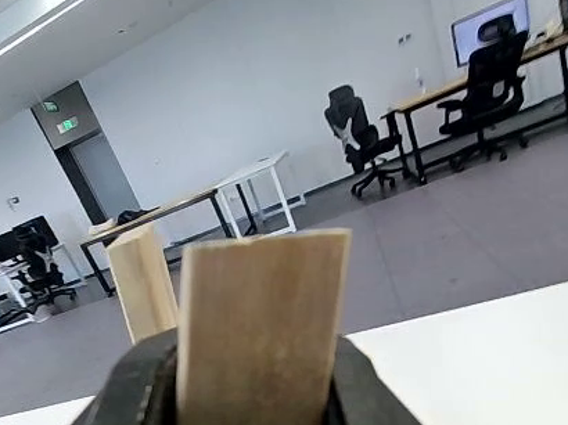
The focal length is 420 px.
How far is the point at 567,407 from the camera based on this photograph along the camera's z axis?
275mm

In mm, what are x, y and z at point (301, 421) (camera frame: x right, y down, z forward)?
(3, 34, 64)

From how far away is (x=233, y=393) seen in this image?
63 mm

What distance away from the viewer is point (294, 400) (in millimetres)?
64

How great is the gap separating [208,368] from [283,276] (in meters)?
0.02

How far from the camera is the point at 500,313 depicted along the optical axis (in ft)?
1.28

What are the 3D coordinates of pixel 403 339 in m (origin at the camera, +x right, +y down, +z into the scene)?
(0.119, 0.126, 0.408)

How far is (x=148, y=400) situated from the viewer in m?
0.06

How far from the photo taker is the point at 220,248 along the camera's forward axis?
0.204 feet

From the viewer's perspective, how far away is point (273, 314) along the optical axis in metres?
0.06

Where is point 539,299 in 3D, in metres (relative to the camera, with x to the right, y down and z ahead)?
(0.233, 0.080, 0.389)

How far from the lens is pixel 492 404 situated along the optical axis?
297 mm

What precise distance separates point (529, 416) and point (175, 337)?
0.987 feet

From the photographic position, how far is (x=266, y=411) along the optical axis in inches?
2.49
